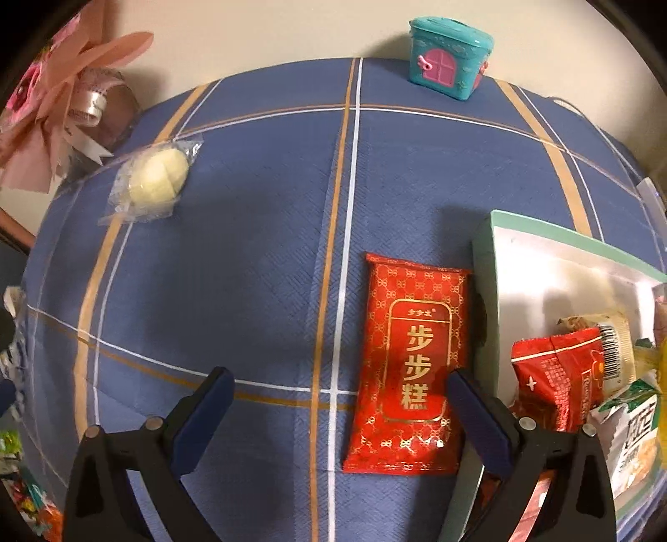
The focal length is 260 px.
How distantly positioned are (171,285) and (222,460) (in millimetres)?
106

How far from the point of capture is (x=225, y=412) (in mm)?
88

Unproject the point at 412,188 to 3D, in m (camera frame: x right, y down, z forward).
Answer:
(0.045, -0.062, 0.139)

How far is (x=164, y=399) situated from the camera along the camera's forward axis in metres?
0.11

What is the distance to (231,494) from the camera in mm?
97

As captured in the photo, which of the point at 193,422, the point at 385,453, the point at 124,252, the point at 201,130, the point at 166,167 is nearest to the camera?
the point at 193,422

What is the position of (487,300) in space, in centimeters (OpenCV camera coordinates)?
(6.8, 0.3, 10.3)

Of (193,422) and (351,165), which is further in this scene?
(351,165)

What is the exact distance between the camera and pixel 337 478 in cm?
9.8

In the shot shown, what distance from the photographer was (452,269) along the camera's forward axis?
0.12 metres

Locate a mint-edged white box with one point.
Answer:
[496,267]

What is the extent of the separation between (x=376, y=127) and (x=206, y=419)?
0.20 metres

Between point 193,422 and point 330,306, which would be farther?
point 330,306

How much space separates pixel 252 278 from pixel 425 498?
14.5 cm

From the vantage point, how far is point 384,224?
0.435ft

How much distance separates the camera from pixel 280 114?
17.3 centimetres

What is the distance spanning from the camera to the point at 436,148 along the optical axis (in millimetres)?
148

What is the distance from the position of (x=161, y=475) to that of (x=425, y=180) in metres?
0.18

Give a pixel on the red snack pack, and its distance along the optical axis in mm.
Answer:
[411, 367], 105 mm
